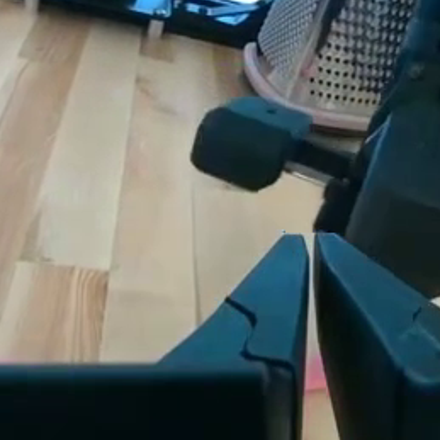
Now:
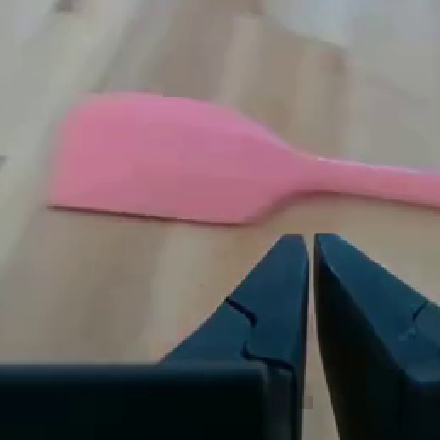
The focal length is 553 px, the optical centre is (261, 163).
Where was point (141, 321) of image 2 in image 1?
out of view
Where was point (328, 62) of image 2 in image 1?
[93, 288]
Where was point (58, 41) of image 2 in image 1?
out of view
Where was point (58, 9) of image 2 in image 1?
out of view
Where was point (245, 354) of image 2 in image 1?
on the gripper
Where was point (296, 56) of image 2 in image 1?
[64, 291]
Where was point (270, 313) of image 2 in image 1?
on the gripper
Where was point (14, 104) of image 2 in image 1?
out of view
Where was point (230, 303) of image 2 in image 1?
on the gripper
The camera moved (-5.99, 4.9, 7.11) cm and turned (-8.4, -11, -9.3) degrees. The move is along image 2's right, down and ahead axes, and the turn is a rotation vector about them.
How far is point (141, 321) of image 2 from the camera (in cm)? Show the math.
Same point in image 1: out of view, so can't triangulate
Estimated depth ≈ 12.4 cm
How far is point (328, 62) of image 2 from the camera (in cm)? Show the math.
Same point in image 1: (93, 288)
Lens distortion: small
Without the rotation = (93, 288) rotated by (8.4, 11, 9.3) degrees = (195, 183)
Disparity in x = 195 − 328 = -133 px
Pixels from centre = 195 − 261 = -66 px
Depth = (focal length × move right − pixels from centre × move ahead) / disparity = (553 × (-5.99) − (-66) × 7.11) / (-133) = (-3312.47 − (-469.26)) / (-133) = -2843.21 / (-133) = 21.4 cm
